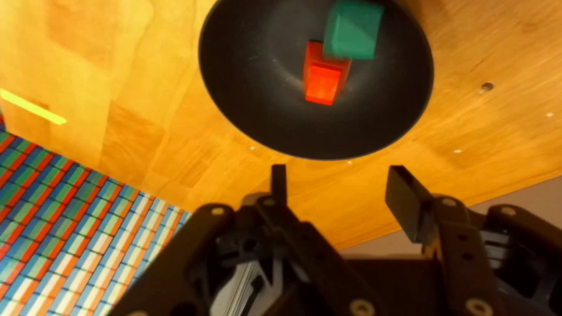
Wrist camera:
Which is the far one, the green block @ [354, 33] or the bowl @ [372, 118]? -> bowl
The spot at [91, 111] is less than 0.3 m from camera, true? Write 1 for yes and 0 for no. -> 0
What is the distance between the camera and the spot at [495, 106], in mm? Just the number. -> 295
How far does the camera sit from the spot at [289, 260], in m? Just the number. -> 0.087
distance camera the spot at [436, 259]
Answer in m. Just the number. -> 0.095
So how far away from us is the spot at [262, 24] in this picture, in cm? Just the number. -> 27.2
